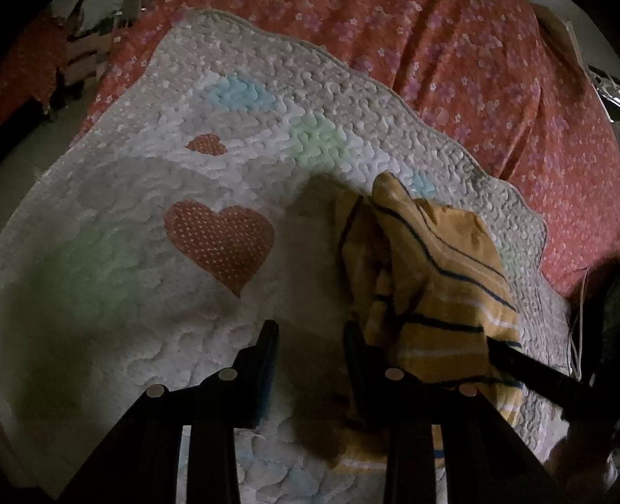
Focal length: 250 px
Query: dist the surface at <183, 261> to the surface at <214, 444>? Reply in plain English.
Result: My estimate is 5in.
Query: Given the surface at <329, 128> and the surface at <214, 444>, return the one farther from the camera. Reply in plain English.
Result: The surface at <329, 128> is farther.
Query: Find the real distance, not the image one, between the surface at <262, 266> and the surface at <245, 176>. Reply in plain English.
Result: My estimate is 4in.
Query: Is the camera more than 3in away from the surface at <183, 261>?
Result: Yes
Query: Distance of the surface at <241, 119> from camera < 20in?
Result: Yes
